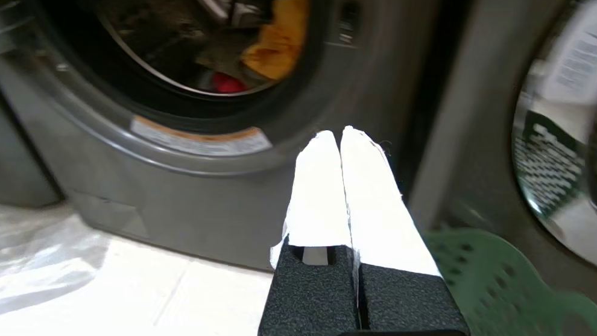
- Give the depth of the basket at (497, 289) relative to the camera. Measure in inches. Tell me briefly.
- Looks like 22.4 inches.
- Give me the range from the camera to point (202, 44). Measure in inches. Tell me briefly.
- Depth: 33.8 inches.
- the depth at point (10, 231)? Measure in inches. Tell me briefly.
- Around 34.4 inches.
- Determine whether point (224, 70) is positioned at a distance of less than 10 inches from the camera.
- Nope.
